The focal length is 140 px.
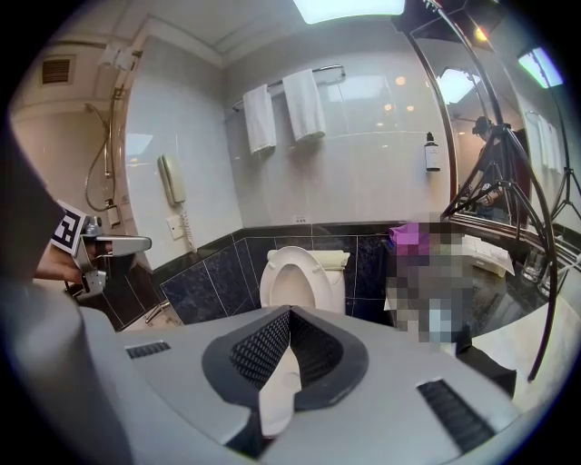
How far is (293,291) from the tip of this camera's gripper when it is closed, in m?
0.544

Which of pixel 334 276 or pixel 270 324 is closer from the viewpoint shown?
pixel 270 324

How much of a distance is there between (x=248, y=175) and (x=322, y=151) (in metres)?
0.434

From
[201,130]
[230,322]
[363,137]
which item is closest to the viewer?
[230,322]

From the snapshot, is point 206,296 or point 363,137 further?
point 206,296

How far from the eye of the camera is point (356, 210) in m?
0.604

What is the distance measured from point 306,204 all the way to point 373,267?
1.591ft

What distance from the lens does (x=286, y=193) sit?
0.699 m

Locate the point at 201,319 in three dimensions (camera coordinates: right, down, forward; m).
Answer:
(-0.451, 0.415, 0.560)

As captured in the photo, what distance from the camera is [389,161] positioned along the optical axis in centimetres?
47.7

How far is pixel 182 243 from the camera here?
510 mm

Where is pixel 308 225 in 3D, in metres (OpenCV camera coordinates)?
(0.088, -0.059, 0.714)

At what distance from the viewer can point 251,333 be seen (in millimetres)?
64

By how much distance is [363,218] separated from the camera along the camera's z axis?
60.3 centimetres

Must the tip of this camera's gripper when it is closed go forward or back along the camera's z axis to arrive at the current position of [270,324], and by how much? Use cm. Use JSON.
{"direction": "back", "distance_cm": 2.5}

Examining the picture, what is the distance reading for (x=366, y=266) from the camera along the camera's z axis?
671 mm

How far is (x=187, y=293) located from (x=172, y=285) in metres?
0.087

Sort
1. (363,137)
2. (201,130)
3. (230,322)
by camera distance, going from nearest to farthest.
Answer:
1. (230,322)
2. (363,137)
3. (201,130)

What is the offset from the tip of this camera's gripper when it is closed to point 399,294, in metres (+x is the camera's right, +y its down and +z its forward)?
(0.358, 0.134, 0.252)

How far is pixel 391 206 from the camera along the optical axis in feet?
1.763

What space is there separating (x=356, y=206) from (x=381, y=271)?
37.3 centimetres

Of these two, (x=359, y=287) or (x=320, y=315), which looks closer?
(x=320, y=315)

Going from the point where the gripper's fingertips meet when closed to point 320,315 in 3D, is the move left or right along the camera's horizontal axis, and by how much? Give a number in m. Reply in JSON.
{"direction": "right", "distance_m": 0.027}

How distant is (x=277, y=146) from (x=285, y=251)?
1.734 feet

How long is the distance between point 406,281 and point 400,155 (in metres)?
0.516

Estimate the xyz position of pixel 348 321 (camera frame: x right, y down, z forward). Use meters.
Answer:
(0.036, 0.054, 0.077)

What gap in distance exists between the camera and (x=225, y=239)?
0.746 metres
